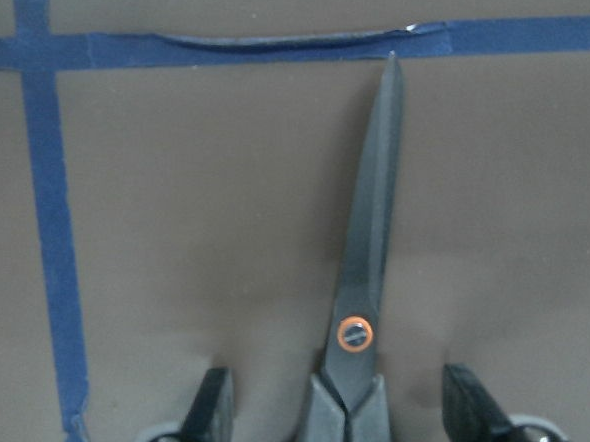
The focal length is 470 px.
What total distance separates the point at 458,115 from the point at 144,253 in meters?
0.105

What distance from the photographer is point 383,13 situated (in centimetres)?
13.6

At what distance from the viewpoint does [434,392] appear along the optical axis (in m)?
0.153

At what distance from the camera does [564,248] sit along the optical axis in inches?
5.82

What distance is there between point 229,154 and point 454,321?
0.292ft

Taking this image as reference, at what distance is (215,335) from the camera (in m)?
0.148

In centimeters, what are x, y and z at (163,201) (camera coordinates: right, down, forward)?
(-4.0, -0.6, 14.1)

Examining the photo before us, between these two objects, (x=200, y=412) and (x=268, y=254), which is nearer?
(x=200, y=412)

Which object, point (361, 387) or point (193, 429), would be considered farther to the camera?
point (361, 387)

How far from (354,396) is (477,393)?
36 mm

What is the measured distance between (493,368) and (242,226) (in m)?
0.094

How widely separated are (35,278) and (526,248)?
0.153 metres

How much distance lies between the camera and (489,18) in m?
0.138

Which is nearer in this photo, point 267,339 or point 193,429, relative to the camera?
point 193,429

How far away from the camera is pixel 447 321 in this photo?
149mm

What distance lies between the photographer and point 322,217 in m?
0.144

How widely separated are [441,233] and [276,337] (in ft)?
0.203

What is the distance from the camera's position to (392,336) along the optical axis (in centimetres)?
14.9

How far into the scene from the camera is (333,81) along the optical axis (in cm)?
13.9

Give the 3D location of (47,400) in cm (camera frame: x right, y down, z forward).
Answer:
(-7.8, 5.7, 14.8)

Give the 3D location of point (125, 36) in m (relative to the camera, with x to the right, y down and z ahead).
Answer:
(-0.049, -0.053, 0.134)
